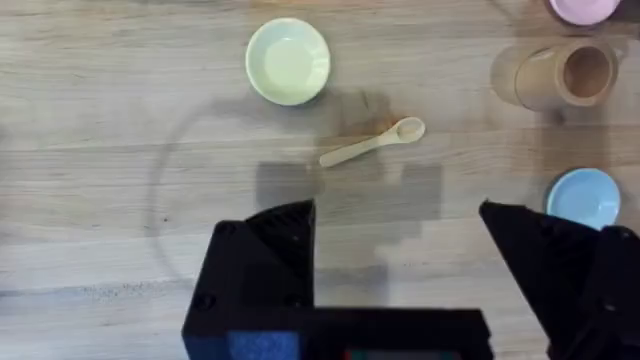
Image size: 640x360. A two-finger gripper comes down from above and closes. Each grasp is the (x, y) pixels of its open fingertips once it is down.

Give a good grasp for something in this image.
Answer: [[556, 35], [568, 119]]

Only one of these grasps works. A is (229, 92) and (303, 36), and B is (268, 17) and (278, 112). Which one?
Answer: B

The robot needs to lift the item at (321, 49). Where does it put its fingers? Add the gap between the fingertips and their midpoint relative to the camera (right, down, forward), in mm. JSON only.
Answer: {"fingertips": [[241, 65], [334, 61]], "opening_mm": 90, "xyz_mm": [-28, -116, 353]}

